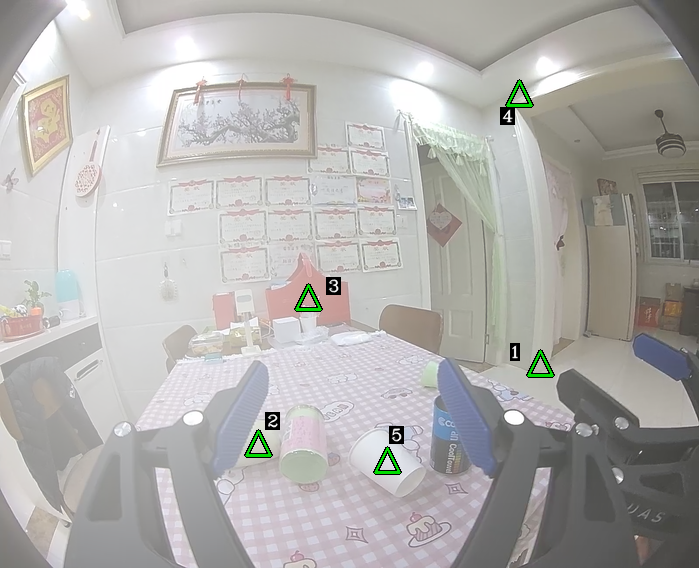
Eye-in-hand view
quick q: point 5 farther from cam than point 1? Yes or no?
No.
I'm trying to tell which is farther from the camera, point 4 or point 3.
Point 4.
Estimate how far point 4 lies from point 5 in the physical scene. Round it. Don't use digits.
One hundred eight inches.
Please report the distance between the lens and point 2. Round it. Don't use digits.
Thirteen inches.
